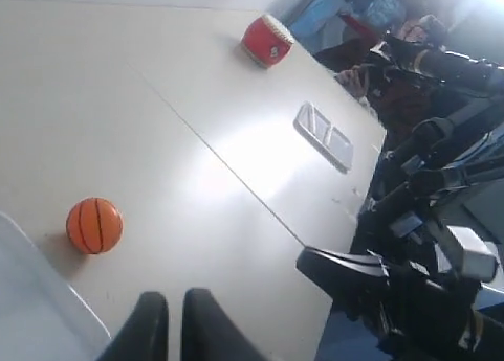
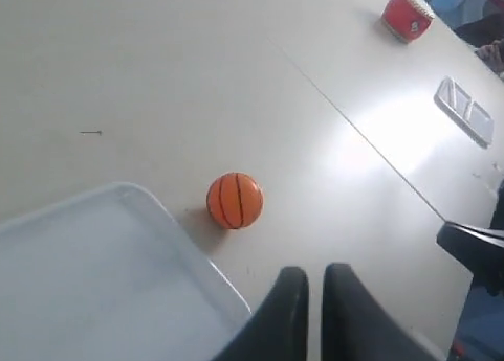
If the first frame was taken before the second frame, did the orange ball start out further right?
no
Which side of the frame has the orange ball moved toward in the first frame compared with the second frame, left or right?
left
